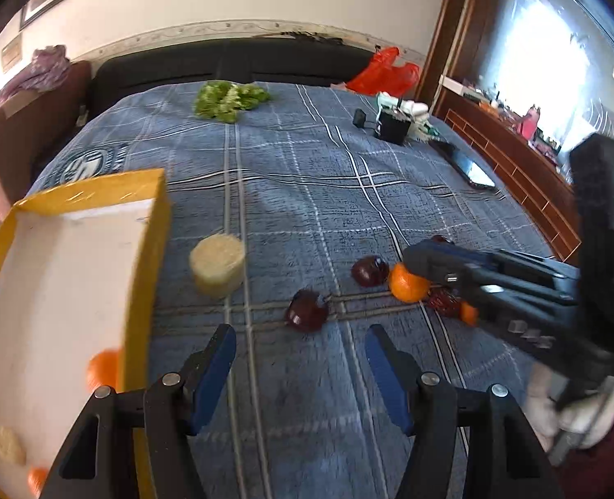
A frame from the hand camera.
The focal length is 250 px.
Operator: Going by depth from the camera, is the bed seen at [302, 170] the nearer one relative to the pale round seen at [217, 265]?
Robot: no
Operator: Distance of the surface at [474, 214] from the lens? [m]
Robot: Roughly 0.294 m.
Operator: Give the depth of the surface at [255, 272] relative to the camera. [m]
Robot: 0.186 m from the camera.
Operator: Tell me if the big orange seen at [408, 285] is beyond 0.3 m from the camera.
Robot: no
Operator: Which sits closer to the camera, the surface at [488, 383] or the surface at [163, 140], in this frame?
Robot: The surface at [488, 383] is in front.
